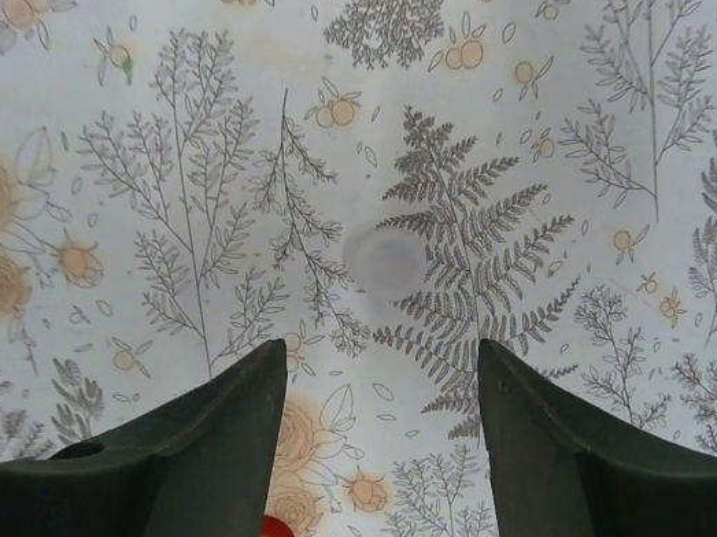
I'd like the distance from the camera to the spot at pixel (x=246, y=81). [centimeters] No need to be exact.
approximately 23 cm
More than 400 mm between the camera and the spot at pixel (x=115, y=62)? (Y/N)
N
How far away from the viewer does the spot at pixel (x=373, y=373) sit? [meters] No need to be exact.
approximately 0.25 m
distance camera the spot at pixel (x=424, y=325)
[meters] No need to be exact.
approximately 0.25 m
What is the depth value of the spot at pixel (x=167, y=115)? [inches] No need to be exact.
approximately 9 in
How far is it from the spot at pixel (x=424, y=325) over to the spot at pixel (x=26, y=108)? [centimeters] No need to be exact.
approximately 19 cm
